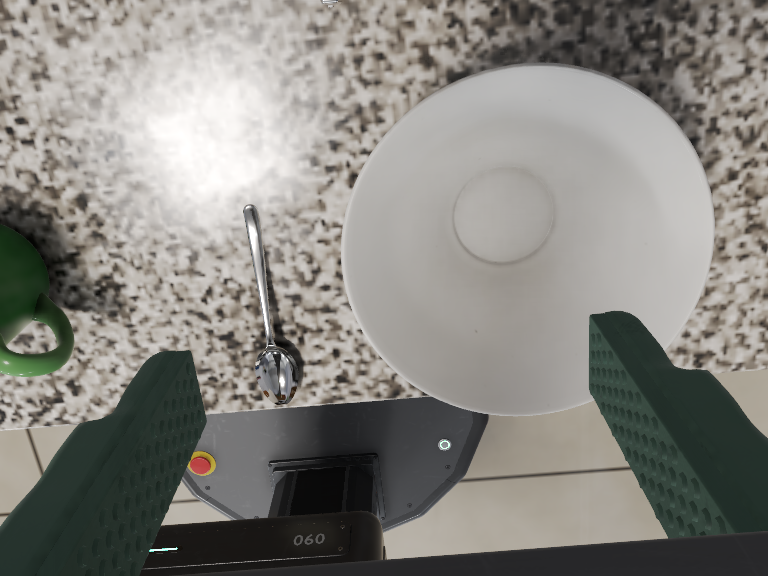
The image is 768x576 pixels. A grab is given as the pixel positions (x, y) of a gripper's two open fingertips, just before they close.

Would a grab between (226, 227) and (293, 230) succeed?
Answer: No

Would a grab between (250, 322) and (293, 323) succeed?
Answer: Yes

